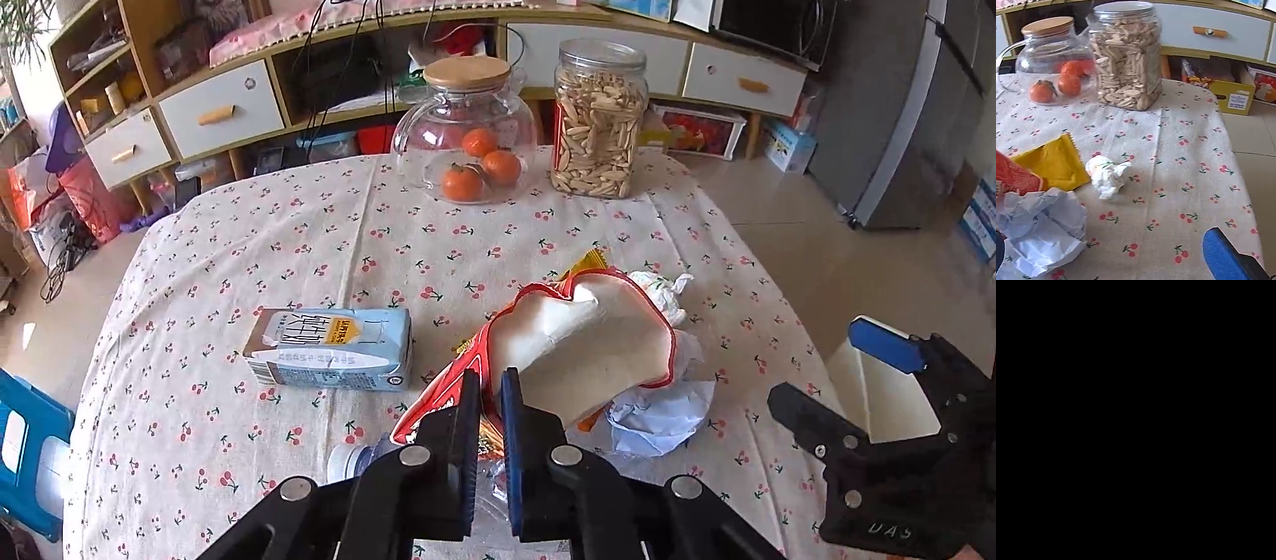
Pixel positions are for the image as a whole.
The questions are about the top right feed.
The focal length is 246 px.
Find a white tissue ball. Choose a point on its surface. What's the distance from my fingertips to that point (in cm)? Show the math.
Where the fingertips would meet: pixel (1107, 231), depth: about 12.9 cm
White tissue ball: pixel (1109, 175), depth: about 24.3 cm
Forward = object depth - fingertip depth = 24.3 - 12.9 = 11.4 cm
Right of the fingertips: about 0.3 cm
Down from the fingertips: about -2.5 cm
Total distance = sqrt(forward^2 + right^2 + down^2) = sqrt(11.4^2 + 0.3^2 + (-2.5)^2) = 11.7 cm
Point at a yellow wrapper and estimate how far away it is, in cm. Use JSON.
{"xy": [1057, 167], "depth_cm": 26.6}
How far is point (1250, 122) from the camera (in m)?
0.802
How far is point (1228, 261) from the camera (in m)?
0.084
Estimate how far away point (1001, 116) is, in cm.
38.4
